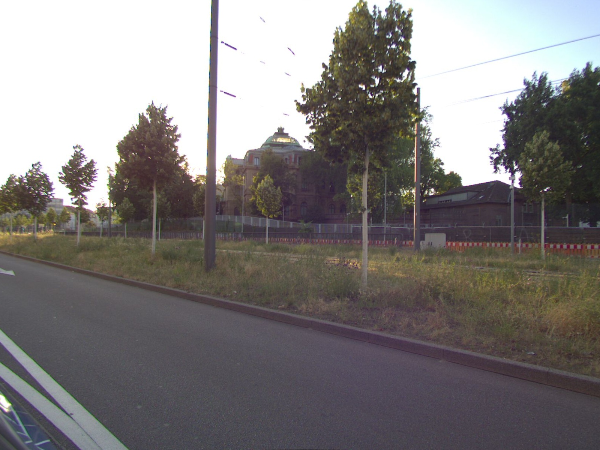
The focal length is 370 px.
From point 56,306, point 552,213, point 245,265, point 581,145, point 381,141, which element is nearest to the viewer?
point 381,141

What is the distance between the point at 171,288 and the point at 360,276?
444 centimetres

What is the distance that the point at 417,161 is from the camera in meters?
21.7

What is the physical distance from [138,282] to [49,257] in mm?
11307

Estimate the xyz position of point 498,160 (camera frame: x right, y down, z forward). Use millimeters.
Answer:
(21955, -6894, 40800)

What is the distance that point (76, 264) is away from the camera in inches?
591

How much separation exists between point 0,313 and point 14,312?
205mm

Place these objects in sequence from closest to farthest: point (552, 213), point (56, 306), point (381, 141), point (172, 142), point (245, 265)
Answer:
point (381, 141)
point (56, 306)
point (245, 265)
point (172, 142)
point (552, 213)

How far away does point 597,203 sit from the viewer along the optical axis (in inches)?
1798

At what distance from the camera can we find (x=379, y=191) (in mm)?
23629

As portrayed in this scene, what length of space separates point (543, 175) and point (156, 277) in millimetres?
16850

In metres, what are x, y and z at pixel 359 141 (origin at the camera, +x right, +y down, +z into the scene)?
(1.19, -1.61, 7.36)

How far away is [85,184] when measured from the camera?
21.7 meters

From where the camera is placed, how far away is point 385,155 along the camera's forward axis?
783 centimetres

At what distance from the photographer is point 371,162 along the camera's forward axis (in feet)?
26.0

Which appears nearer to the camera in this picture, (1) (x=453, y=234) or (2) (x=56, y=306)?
(2) (x=56, y=306)

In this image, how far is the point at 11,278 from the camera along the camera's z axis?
11.8 m

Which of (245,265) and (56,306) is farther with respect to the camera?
(245,265)

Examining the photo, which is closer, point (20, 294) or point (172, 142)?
point (20, 294)

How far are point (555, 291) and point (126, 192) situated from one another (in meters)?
84.7

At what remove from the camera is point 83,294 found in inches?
347

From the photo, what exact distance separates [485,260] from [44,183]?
30.6 metres

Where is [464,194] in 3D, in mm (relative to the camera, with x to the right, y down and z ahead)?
(27934, -5049, 62679)
